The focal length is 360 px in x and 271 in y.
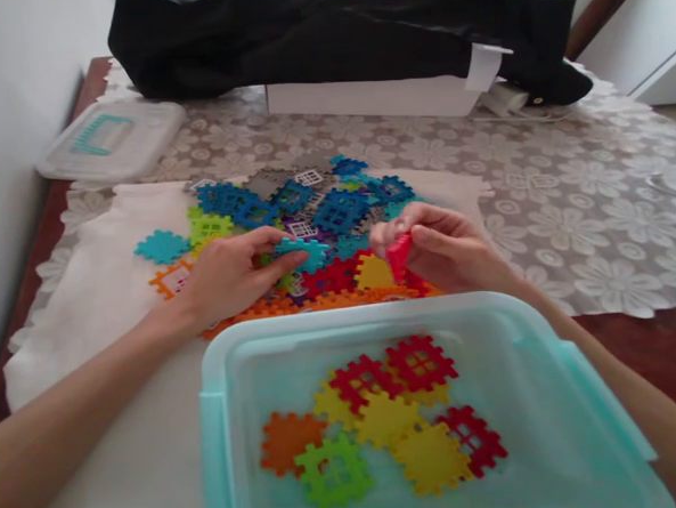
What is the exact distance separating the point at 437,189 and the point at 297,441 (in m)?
0.403

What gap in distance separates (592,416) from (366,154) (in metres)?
0.444

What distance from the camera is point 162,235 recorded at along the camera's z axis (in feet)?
1.338

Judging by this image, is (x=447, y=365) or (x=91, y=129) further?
(x=91, y=129)

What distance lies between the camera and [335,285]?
0.409m

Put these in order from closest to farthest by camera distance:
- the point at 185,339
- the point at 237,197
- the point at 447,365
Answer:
the point at 185,339 → the point at 447,365 → the point at 237,197

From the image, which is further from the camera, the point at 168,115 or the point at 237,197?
the point at 168,115

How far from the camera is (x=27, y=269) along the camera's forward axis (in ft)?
1.276

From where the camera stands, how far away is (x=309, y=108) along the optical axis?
0.588 m

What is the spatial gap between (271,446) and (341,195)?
0.336 meters

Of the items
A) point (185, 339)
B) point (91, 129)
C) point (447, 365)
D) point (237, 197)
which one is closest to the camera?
point (185, 339)

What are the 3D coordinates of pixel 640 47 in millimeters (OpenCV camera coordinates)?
(1423, -1303, 1779)

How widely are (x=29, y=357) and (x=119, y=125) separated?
455 mm

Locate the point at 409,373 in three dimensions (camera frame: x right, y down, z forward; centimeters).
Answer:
(6.2, 14.2, 37.7)

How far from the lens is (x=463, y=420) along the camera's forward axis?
1.208ft

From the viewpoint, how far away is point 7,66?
1.484 feet

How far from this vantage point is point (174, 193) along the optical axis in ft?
1.439

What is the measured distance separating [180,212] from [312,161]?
7.94 inches

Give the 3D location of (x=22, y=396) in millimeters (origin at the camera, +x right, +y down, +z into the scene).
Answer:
(-295, 178, 327)

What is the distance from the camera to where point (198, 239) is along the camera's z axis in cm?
41.3

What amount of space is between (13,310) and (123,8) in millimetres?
589

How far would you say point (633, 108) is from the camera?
0.701 m

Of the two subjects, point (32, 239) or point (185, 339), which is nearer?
point (185, 339)
